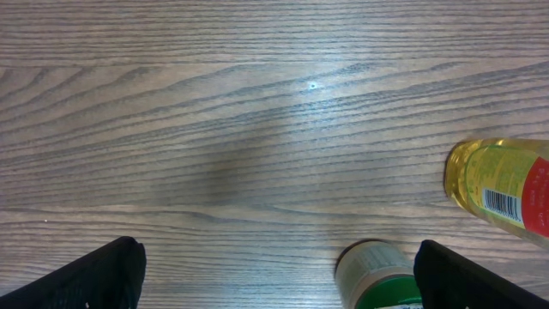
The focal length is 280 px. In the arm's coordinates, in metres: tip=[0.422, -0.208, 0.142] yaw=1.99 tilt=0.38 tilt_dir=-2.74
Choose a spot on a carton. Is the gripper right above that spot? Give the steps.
Carton: at (383, 276)
Where the gripper would land: (272, 180)
Error right in the image ≈ 0.078 m
Error up in the image ≈ -0.057 m
Image right, in the arm's axes = (cos(yaw), sin(yaw)) = (cos(1.99), sin(1.99)) = (-0.407, 0.913)
Image up, in the arm's axes = (-sin(yaw), cos(yaw)) = (-0.913, -0.407)
Move = error right × image right + error up × image up = 0.078 × (-0.407, 0.913) + (-0.057) × (-0.913, -0.407) = (0.020, 0.094) m
Goal = tip + move = (0.422, -0.208) + (0.020, 0.094) = (0.442, -0.114) m
Length of the move = √(0.020² + 0.094²) = 0.096 m
Lined up (within 0.02 m)? 0.096 ≥ 0.02, so no
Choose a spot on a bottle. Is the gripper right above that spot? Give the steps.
Bottle: at (503, 185)
Where the gripper would land: (272, 180)
Error right in the image ≈ 0.149 m
Error up in the image ≈ 0.009 m
Image right, in the arm's axes = (cos(yaw), sin(yaw)) = (cos(1.99), sin(1.99)) = (-0.407, 0.913)
Image up, in the arm's axes = (-sin(yaw), cos(yaw)) = (-0.913, -0.407)
Move = error right × image right + error up × image up = 0.149 × (-0.407, 0.913) + 0.009 × (-0.913, -0.407) = (-0.069, 0.132) m
Goal = tip + move = (0.422, -0.208) + (-0.069, 0.132) = (0.353, -0.076) m
Length of the move = √((-0.069)² + 0.132²) = 0.149 m
Lined up (within 0.02 m)? 0.149 ≥ 0.02, so no
